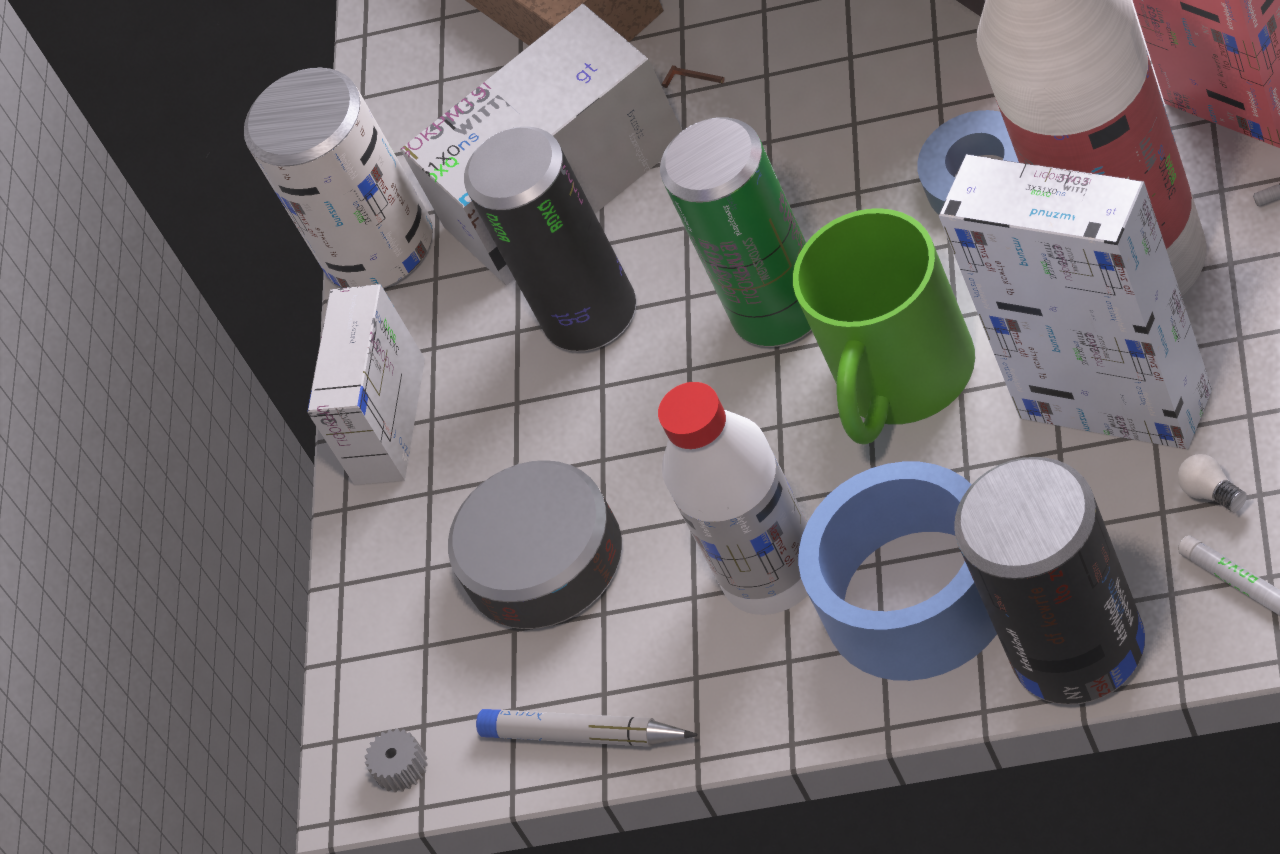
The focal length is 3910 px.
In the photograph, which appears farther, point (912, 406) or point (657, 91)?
point (657, 91)

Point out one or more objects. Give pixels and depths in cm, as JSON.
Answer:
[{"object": "box", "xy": [366, 384], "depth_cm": 202.8}, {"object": "bulb", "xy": [1209, 482], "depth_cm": 189.2}]

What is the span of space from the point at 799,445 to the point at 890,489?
96mm

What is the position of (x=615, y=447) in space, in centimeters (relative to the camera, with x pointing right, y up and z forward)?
(-1.3, -1.1, 203.9)

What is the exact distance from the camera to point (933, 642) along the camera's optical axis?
6.154ft

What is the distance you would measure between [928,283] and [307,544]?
1.296 m

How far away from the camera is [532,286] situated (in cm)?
203.6

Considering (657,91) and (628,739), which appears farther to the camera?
(657,91)

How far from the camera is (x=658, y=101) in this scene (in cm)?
211.4

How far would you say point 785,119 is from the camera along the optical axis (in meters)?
2.132

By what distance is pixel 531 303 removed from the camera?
2057 mm

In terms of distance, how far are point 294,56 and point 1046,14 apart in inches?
74.41

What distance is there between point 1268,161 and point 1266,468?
19.1cm

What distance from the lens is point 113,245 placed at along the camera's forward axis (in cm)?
285.2

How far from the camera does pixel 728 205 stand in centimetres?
194.6

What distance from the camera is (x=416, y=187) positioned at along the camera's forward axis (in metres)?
2.187

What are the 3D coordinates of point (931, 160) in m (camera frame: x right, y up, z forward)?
(0.154, 0.140, 2.059)
